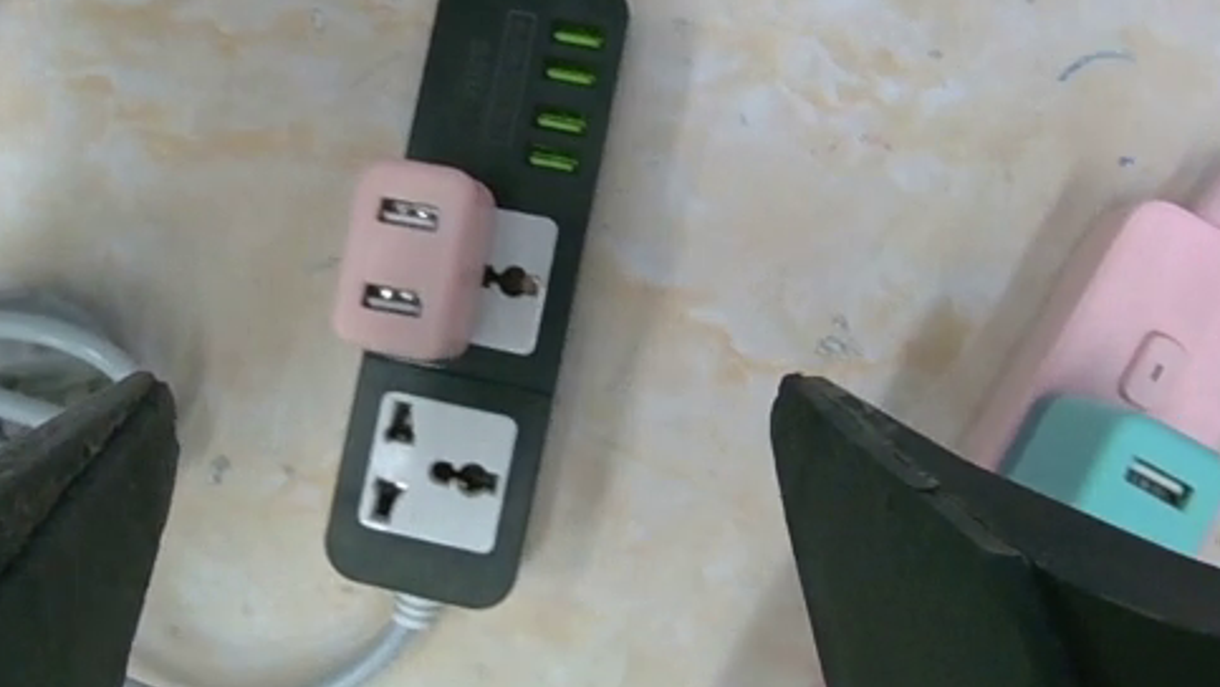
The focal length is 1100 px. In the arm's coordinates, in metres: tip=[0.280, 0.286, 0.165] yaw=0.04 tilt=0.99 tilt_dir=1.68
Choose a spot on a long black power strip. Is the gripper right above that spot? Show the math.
Long black power strip: pixel (529, 36)
Spot straight below the gripper: (539, 389)
Error right in the image ≈ -0.002 m
Error up in the image ≈ 0.086 m
Image right, in the arm's axes = (cos(yaw), sin(yaw)) = (cos(0.04), sin(0.04)) = (0.999, 0.040)
Image up, in the arm's axes = (-sin(yaw), cos(yaw)) = (-0.040, 0.999)
Move = error right · image right + error up · image up = -0.002 · (0.999, 0.040) + 0.086 · (-0.040, 0.999) = (-0.005, 0.086) m
Target = tip + move = (0.280, 0.286) + (-0.005, 0.086) = (0.275, 0.372) m
Distance to move = √((-0.005)² + 0.086²) = 0.086 m
Lined up (within 0.02 m)? 0.086 ≥ 0.02, so no
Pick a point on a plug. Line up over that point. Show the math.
Plug: pixel (425, 205)
Spot straight below the gripper: (539, 389)
Error right in the image ≈ -0.021 m
Error up in the image ≈ 0.038 m
Image right, in the arm's axes = (cos(yaw), sin(yaw)) = (cos(0.04), sin(0.04)) = (0.999, 0.040)
Image up, in the arm's axes = (-sin(yaw), cos(yaw)) = (-0.040, 0.999)
Move = error right · image right + error up · image up = -0.021 · (0.999, 0.040) + 0.038 · (-0.040, 0.999) = (-0.022, 0.037) m
Target = tip + move = (0.280, 0.286) + (-0.022, 0.037) = (0.258, 0.323) m
Distance to move = √((-0.022)² + 0.037²) = 0.043 m
Already lined up (within 0.02 m)? 0.043 ≥ 0.02, so no
